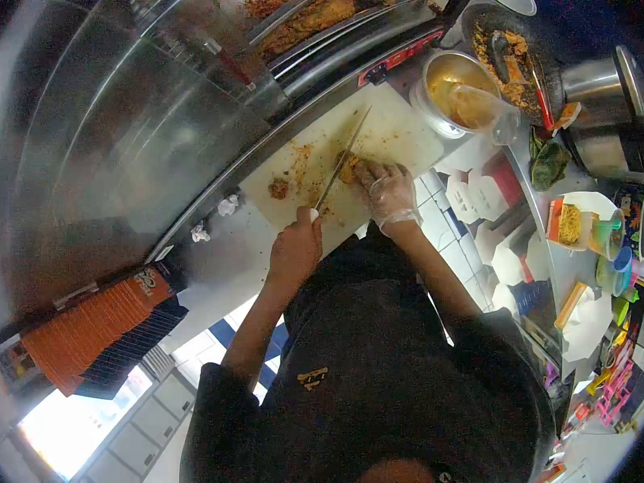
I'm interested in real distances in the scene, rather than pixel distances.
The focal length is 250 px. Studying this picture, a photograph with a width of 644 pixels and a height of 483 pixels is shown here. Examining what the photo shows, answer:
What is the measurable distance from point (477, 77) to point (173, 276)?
32.89 inches

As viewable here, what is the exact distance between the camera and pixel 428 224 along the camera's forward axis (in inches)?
54.05

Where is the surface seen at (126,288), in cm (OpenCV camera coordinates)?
(-40.3, 9.9, 39.0)

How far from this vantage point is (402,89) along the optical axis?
45.0cm

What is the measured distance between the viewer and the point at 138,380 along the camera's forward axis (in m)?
1.314

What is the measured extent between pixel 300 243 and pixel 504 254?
3.528ft

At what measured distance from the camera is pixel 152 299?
0.441 metres

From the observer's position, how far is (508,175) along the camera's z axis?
904mm

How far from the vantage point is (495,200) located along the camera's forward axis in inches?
40.11

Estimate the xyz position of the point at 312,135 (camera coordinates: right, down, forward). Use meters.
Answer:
(-0.018, -0.217, 0.477)

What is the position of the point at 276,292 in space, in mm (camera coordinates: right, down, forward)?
(-70, 79, 373)

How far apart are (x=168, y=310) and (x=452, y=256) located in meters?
1.507

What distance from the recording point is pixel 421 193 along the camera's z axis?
51.43 inches

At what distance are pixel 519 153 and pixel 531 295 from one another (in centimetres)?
98.8

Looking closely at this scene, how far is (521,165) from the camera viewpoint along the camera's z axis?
0.454 metres

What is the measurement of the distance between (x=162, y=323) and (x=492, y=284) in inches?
63.06

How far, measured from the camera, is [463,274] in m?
1.422
